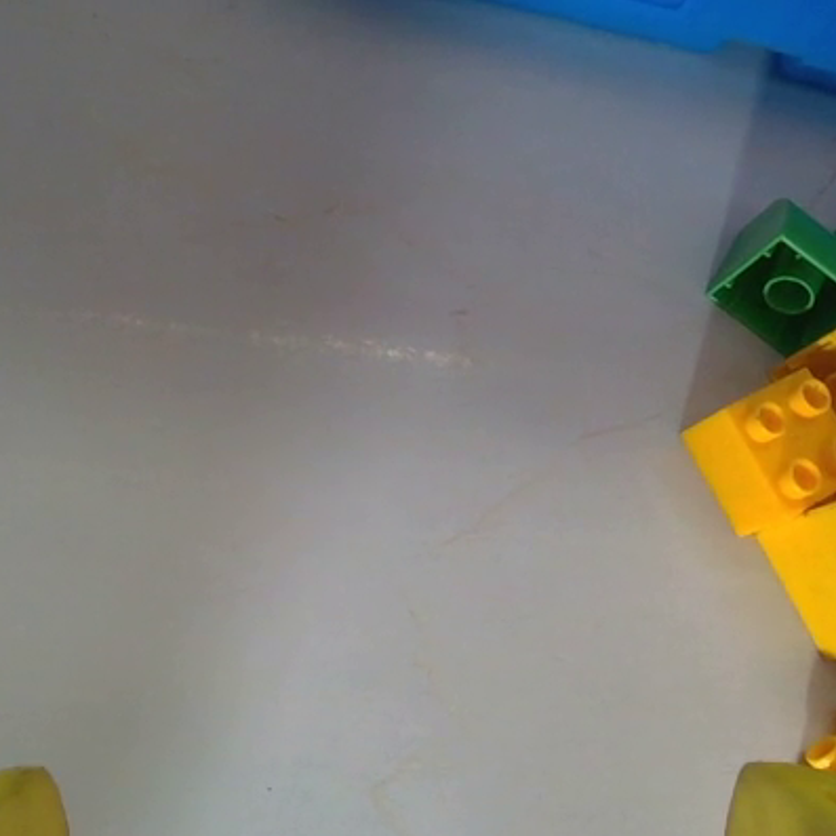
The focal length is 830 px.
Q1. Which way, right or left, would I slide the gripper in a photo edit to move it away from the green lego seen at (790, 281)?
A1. Left

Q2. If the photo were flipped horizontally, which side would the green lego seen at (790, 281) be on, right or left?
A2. Left

